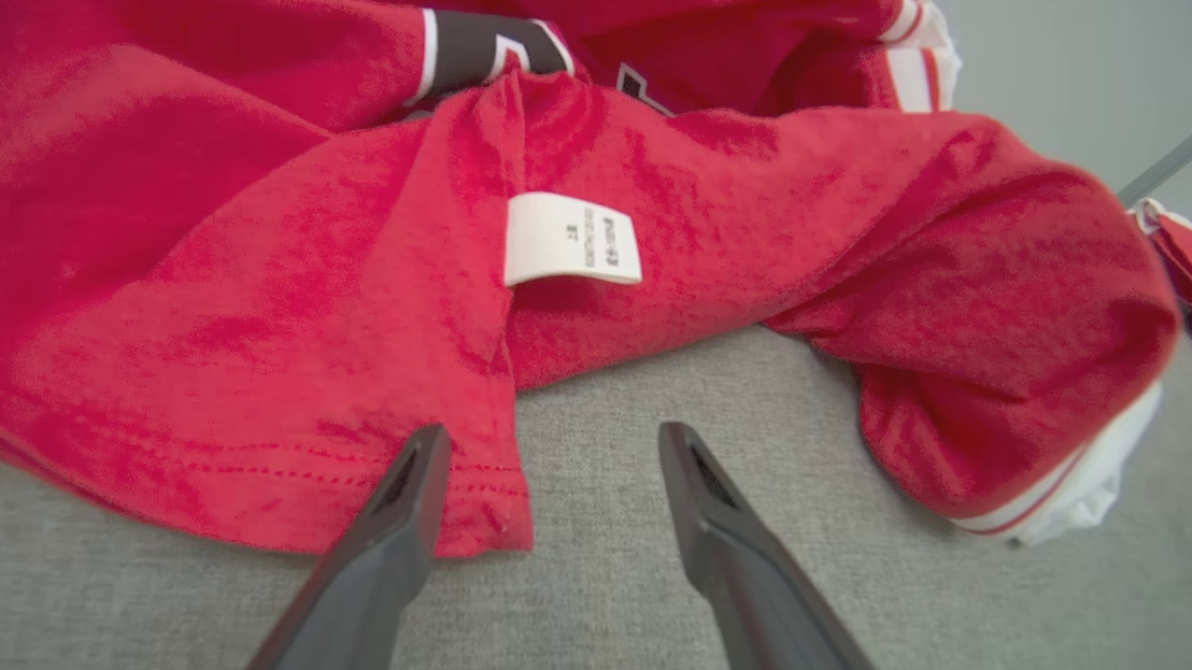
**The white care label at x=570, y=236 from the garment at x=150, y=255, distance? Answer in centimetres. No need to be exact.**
9

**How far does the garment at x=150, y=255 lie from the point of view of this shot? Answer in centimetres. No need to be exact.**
11

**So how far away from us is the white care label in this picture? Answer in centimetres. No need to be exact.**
12

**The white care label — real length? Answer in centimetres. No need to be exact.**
3

